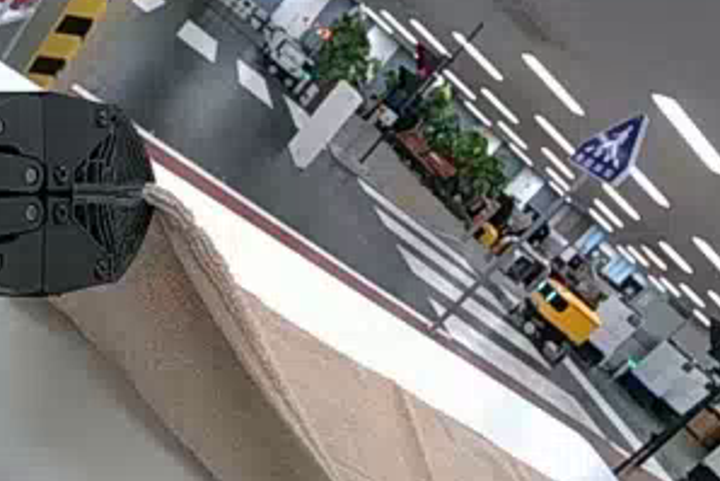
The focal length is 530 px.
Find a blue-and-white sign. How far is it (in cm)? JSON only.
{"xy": [605, 155], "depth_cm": 333.5}
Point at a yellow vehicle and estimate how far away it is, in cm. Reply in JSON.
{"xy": [556, 322], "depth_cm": 592.0}
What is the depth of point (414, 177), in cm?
730.1
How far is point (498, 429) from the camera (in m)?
0.693
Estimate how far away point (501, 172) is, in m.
7.303
